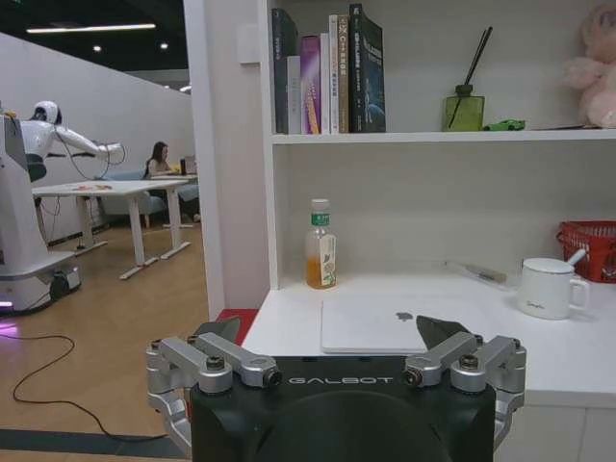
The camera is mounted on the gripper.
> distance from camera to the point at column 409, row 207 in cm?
103.8 cm
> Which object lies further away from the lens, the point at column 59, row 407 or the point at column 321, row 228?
The point at column 59, row 407
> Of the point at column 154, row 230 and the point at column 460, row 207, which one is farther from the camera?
The point at column 154, row 230
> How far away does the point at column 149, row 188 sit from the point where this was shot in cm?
352.7 cm
